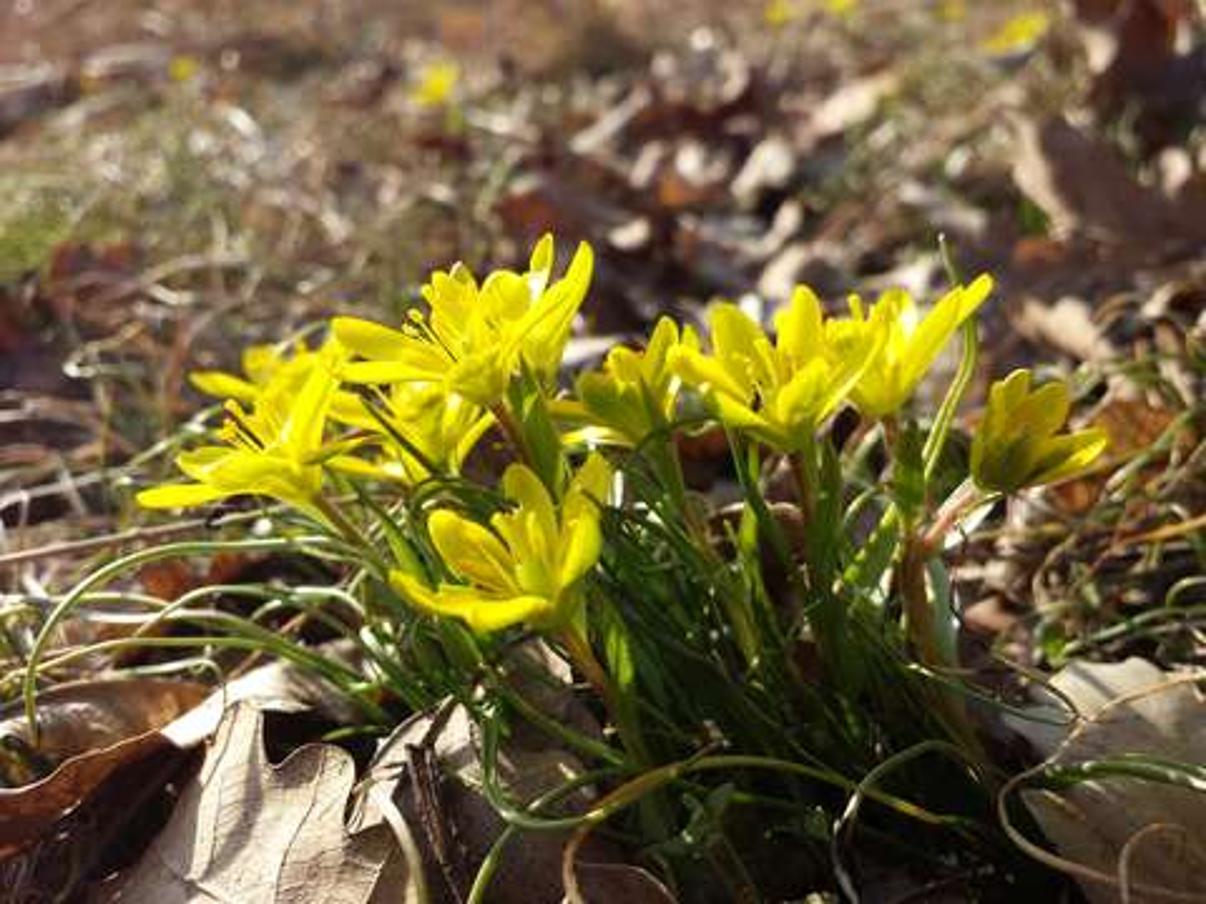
Operator: In the real world, how long is the star of bethlehem flower at (476, 330)?
Robot: ~2.5 centimetres
Operator: how long the flower cluster at (614, 403) is?
Robot: ~9.2 centimetres
Operator: How far into the scene is the star of bethlehem flower at (476, 330), counting from the camera?
Robot: ~20.1 centimetres
